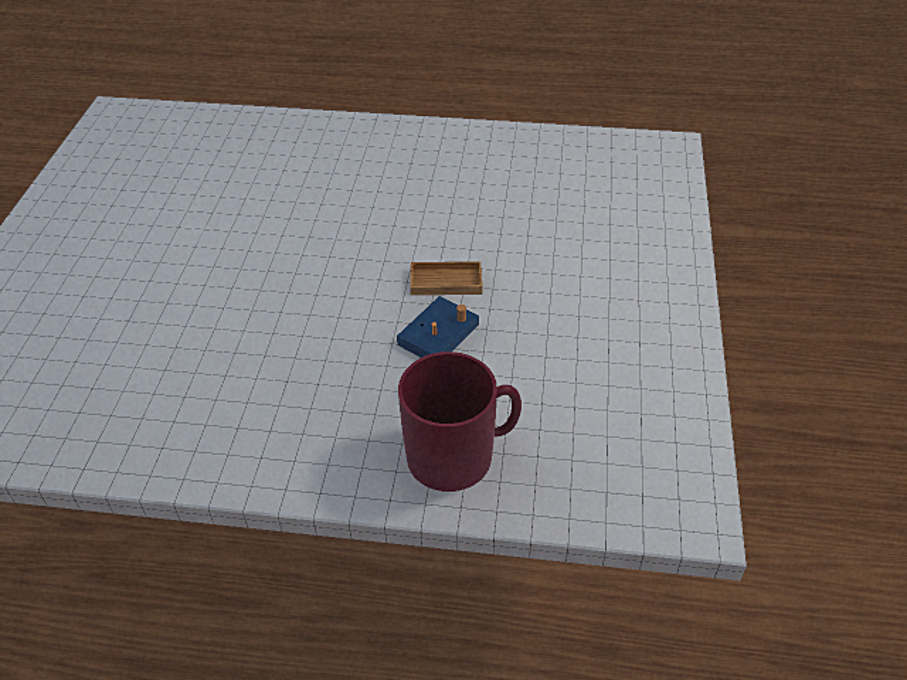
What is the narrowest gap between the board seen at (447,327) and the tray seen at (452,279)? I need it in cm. 1.8
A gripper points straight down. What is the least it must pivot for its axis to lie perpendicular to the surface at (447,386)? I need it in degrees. 89
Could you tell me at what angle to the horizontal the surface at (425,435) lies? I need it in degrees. 89
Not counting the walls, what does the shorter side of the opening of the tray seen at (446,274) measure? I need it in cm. 4.0
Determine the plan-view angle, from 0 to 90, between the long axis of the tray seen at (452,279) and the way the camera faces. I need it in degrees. 90
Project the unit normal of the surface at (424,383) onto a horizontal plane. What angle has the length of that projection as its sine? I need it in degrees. 89
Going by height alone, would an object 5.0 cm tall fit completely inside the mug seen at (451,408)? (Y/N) Y.
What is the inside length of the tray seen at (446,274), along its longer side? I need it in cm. 8.0
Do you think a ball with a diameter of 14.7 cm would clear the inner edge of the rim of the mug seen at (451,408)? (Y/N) N.
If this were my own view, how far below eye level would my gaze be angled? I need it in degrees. 46
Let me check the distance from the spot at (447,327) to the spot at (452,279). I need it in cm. 9.6
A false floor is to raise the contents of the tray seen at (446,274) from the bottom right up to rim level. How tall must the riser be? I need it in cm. 1.0
